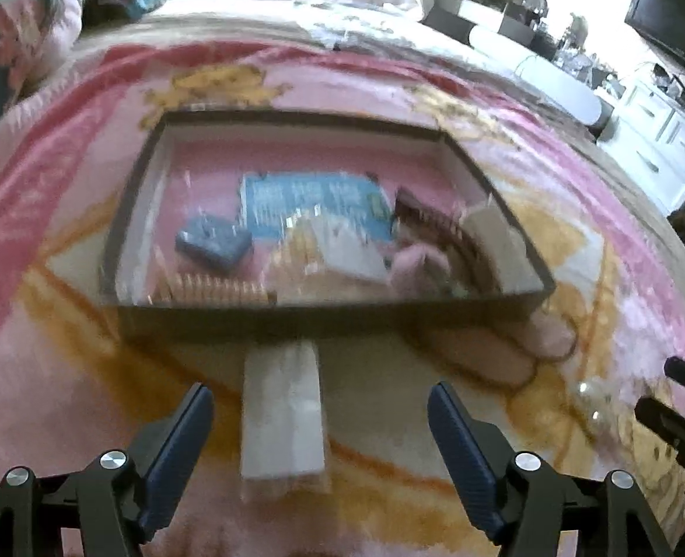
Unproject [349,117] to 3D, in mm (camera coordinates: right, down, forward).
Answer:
(9, -163, 339)

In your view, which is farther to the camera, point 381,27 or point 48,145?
point 381,27

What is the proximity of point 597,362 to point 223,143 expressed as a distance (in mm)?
393

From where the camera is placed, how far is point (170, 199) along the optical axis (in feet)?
0.837

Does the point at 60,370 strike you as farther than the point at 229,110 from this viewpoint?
No

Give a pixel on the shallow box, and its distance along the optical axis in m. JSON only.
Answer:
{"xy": [133, 185], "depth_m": 0.215}

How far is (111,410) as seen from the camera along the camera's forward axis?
5.83 inches

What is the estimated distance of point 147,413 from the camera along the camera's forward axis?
0.153 metres

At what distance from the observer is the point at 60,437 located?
0.128 metres

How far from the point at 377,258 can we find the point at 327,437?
0.111 metres

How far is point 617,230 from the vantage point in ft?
1.399

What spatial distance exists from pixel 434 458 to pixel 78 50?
3.200 ft

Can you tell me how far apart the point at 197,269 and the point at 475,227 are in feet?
0.658

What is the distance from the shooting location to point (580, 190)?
0.474 m

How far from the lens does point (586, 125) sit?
1.306m

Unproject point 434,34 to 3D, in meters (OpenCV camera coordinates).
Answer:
(0.407, -1.034, 1.235)

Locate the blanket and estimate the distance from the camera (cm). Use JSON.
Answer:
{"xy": [28, 395], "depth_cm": 13.5}

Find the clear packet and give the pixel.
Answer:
(283,418)

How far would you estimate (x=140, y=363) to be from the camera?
17.0cm

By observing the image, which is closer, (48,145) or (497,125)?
(48,145)
